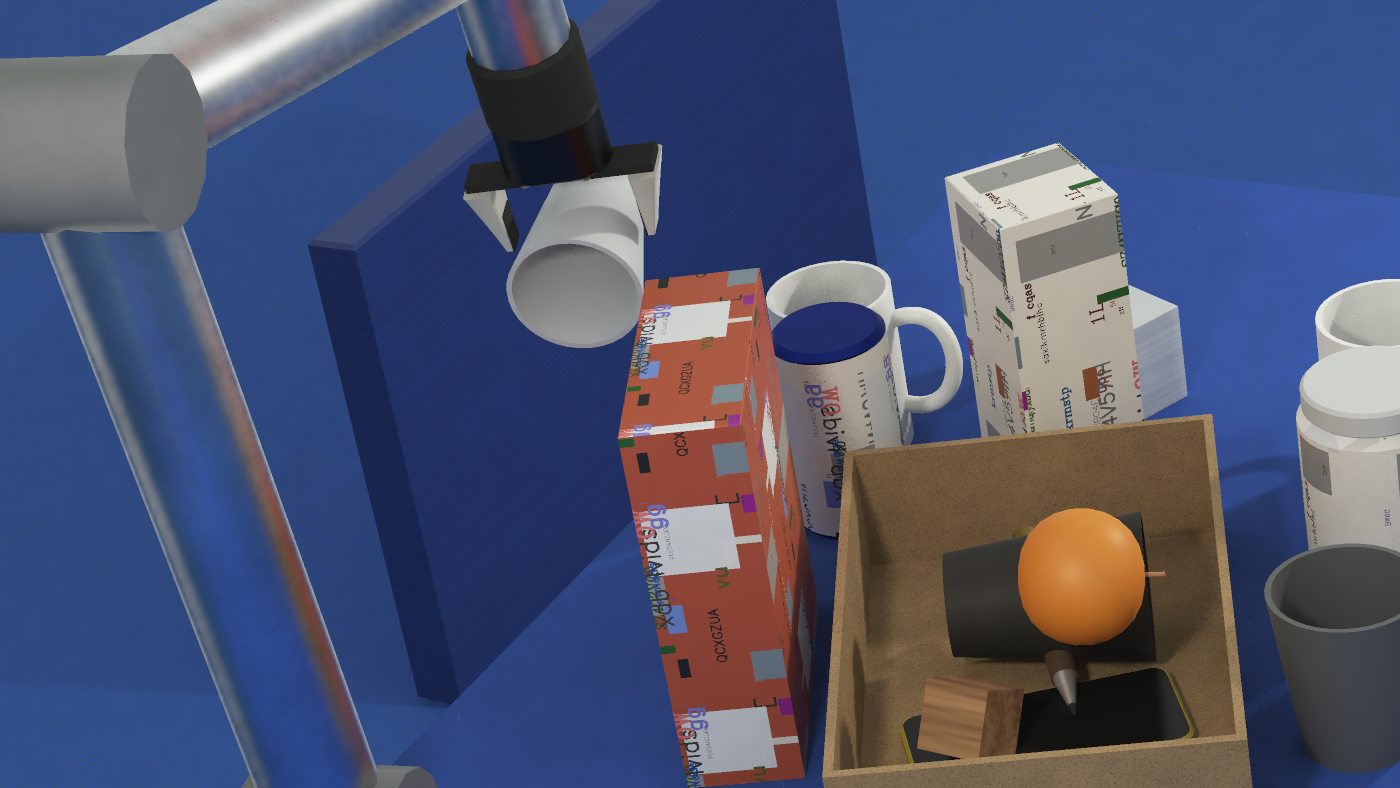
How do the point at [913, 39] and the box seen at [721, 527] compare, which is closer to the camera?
the box seen at [721, 527]
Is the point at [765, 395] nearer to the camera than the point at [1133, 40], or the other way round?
the point at [765, 395]
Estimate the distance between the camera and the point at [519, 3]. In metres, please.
~1.82 m
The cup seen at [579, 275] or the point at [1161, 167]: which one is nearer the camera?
the cup seen at [579, 275]
